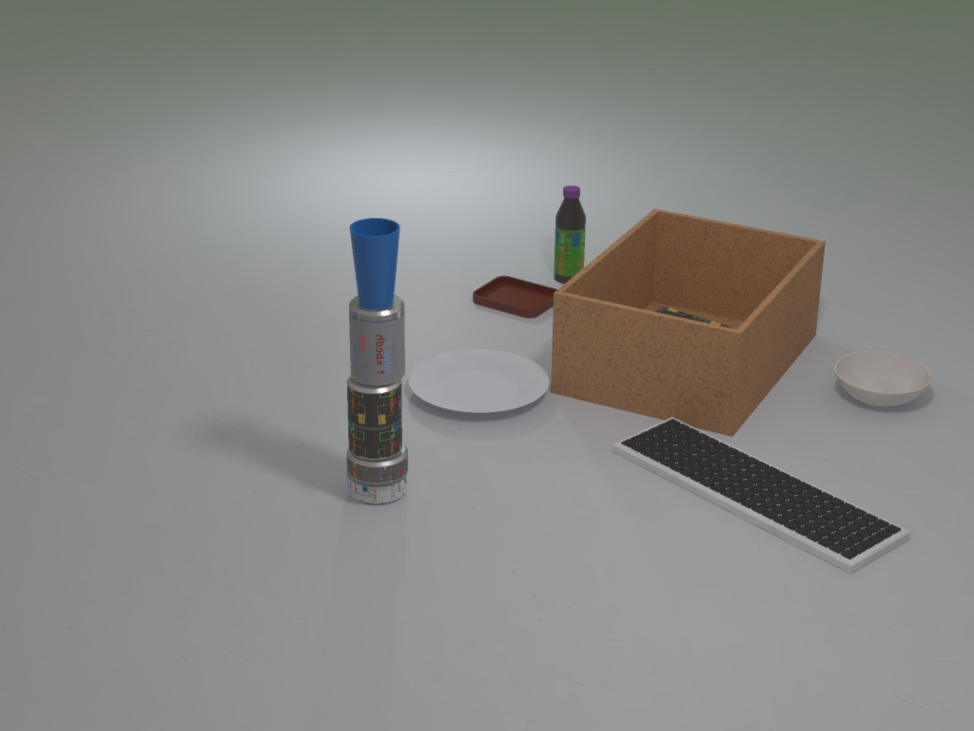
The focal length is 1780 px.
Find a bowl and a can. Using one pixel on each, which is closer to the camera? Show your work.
Bowl: pixel (882, 377), depth ≈ 282.0 cm
Can: pixel (374, 420), depth ≈ 240.8 cm
Depths: 240.8 < 282.0
Closer: can
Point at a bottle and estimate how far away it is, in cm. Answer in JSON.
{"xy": [569, 236], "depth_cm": 311.8}
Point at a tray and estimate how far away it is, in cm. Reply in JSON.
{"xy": [515, 297], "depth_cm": 309.7}
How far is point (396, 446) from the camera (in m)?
2.443
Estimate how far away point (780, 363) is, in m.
2.815
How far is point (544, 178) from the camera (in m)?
3.635
